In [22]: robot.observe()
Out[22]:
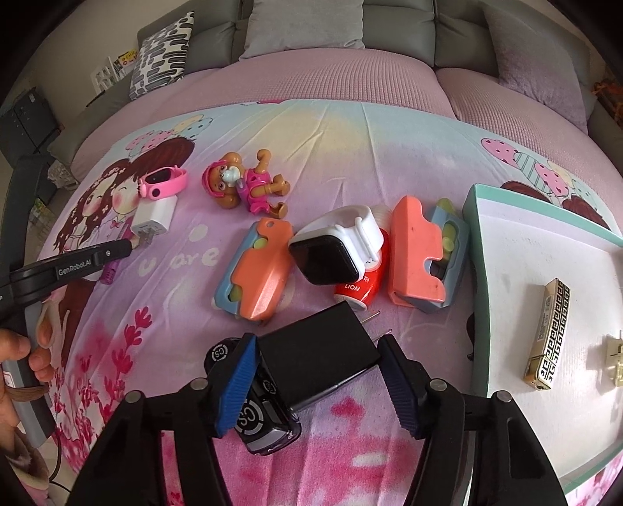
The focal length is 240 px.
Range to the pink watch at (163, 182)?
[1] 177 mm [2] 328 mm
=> [1] 177 mm
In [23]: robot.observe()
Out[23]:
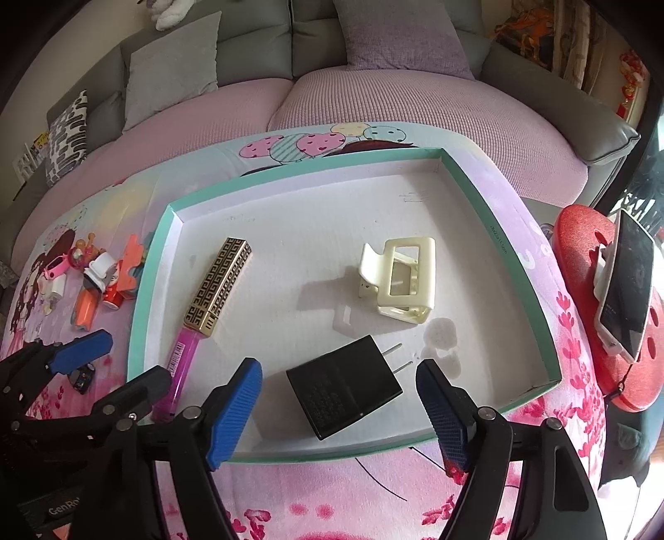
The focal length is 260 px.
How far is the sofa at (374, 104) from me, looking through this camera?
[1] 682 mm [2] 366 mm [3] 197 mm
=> [2] 366 mm
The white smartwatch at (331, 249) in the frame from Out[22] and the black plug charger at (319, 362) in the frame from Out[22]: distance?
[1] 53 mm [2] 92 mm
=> [1] 53 mm
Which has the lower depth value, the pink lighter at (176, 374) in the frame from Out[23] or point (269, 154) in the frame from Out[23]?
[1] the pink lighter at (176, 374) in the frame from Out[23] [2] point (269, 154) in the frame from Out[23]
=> [1] the pink lighter at (176, 374) in the frame from Out[23]
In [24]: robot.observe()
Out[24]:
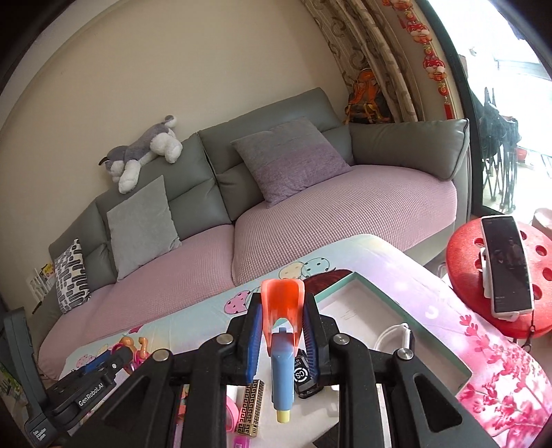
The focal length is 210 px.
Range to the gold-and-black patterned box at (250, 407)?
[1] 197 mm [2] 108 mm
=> [1] 197 mm
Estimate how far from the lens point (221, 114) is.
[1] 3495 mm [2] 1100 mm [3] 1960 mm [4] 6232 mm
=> [2] 1100 mm
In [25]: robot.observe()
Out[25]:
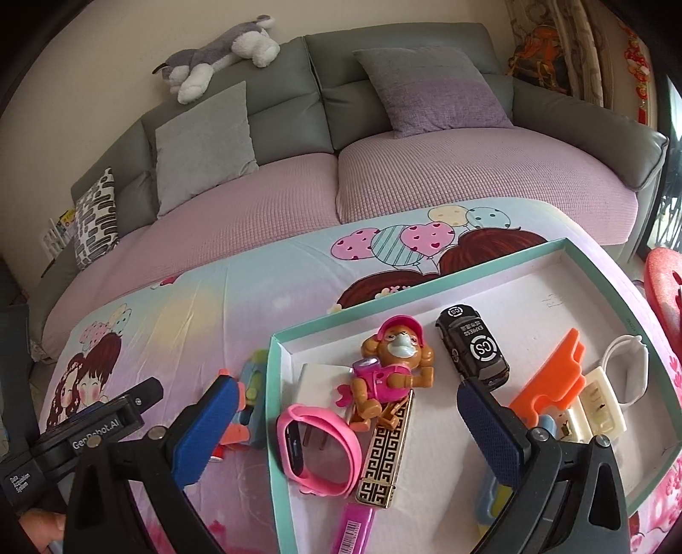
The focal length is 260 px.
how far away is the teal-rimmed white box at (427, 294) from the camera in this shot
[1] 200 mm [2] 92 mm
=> [1] 200 mm
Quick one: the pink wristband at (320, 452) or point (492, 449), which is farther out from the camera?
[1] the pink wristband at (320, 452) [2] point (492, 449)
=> [1] the pink wristband at (320, 452)
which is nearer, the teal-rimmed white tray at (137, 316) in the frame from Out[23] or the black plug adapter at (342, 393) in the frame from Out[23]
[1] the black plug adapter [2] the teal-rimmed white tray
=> [1] the black plug adapter
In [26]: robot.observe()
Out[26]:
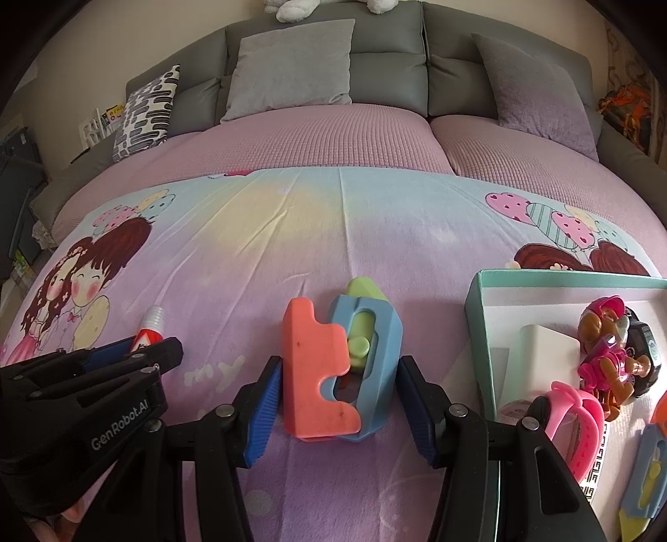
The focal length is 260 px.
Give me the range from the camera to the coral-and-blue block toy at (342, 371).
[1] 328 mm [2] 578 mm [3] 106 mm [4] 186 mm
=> [3] 106 mm
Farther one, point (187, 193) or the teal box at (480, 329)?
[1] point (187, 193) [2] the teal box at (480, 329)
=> [1] point (187, 193)
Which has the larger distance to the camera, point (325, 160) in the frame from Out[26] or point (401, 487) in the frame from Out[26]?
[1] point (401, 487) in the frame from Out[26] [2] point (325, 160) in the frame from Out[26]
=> [2] point (325, 160) in the frame from Out[26]
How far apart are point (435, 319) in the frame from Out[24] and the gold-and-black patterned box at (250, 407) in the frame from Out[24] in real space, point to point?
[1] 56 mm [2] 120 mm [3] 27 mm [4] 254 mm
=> [4] 254 mm
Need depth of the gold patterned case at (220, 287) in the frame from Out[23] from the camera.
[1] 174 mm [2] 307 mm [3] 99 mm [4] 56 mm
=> [1] 174 mm
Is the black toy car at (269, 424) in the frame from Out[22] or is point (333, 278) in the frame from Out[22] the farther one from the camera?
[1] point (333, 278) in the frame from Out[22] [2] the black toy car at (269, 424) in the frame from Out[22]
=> [1] point (333, 278) in the frame from Out[22]
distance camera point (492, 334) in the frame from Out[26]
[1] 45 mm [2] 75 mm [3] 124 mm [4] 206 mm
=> [3] 124 mm
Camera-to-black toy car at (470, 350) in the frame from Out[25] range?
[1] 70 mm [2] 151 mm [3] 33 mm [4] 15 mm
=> [2] 151 mm
